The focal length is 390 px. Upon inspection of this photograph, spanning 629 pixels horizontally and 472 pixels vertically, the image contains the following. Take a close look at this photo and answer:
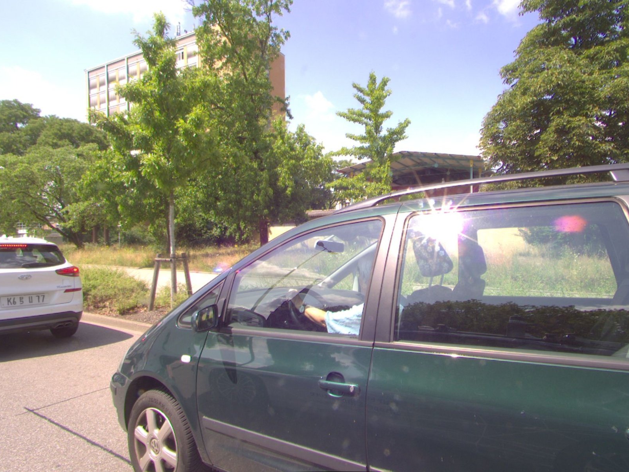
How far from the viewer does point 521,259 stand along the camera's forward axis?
1.37 metres

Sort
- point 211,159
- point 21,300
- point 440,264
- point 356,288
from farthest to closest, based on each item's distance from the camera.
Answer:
point 211,159, point 21,300, point 356,288, point 440,264

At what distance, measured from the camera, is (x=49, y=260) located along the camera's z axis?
6388mm

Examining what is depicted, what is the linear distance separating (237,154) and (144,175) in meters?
2.01

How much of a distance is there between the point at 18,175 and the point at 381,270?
3345cm

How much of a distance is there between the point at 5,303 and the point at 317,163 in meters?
13.6

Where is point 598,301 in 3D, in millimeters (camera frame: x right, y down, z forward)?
(1871, 415, 2419)

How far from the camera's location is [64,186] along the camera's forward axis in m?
30.7

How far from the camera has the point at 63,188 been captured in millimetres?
29922

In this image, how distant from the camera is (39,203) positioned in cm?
3347

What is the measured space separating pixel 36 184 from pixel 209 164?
27058mm

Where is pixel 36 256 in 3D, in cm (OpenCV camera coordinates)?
(-458, 33, 669)

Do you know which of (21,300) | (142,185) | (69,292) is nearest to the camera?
(21,300)

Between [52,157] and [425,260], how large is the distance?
3315 centimetres

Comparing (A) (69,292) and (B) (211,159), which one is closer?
(A) (69,292)

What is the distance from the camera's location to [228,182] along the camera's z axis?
63.9 ft

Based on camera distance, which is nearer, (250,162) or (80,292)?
(80,292)

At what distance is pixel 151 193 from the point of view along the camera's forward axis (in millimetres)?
8102

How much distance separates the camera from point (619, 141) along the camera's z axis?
1185cm

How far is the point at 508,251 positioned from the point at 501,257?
0.27 ft

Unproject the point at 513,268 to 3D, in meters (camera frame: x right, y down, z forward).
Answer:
(0.73, 0.11, 1.36)

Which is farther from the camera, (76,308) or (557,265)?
(76,308)

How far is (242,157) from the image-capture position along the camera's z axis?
905 centimetres
